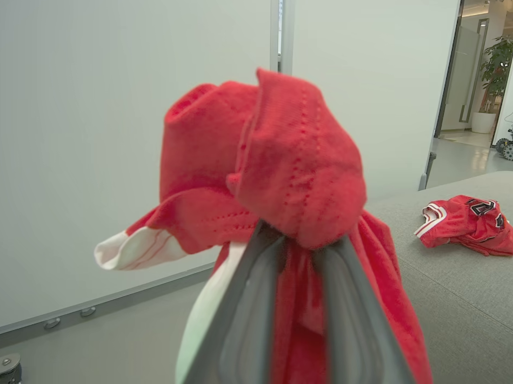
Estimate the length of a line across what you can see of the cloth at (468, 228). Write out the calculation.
Physical size ≈ 9.7 cm
Edge pixels: (466, 246), (473, 198)
Size in pixels = √((473 - 466)² + (246 - 198)²) = 49 px
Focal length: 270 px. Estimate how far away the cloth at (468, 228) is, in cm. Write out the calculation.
Distance = focal length × physical size / size in pixels = 270 × 9.7 / 49 = 53.4 cm
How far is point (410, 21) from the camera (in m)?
1.125
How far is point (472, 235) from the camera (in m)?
0.508
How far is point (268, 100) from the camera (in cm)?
8.2
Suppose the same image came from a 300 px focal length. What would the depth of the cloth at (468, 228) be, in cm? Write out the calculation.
Distance = focal length × physical size / size in pixels = 300 × 9.7 / 49 = 59.4 cm
